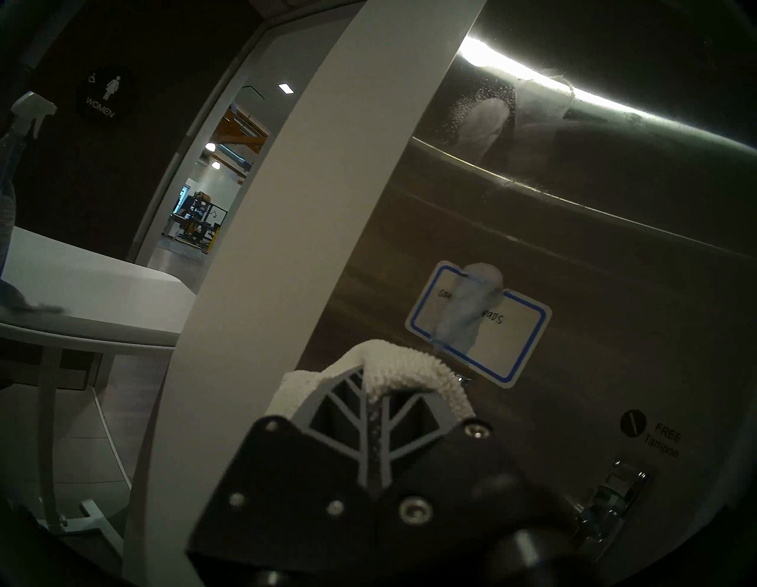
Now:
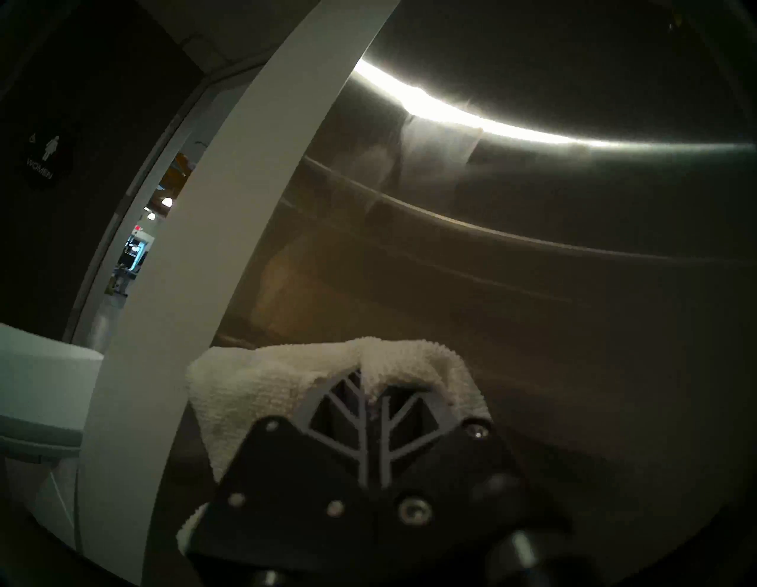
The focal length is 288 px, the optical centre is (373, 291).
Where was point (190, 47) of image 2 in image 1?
out of view
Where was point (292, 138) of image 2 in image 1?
[400, 84]
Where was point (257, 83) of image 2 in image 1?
[351, 32]
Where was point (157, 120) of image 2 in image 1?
[216, 64]
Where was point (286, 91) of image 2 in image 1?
[385, 42]
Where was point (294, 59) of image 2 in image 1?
[387, 12]
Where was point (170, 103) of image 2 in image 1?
[229, 47]
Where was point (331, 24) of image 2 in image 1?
out of view
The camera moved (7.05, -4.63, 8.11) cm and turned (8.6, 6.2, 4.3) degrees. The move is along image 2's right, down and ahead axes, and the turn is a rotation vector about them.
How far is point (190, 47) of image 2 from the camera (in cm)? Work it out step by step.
In image 1: out of view, so can't triangulate
Estimated depth ≈ 123.7 cm
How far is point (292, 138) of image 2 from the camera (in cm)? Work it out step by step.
In image 1: (400, 84)
Lens distortion: too large to triangulate
Estimated depth ≈ 32.5 cm
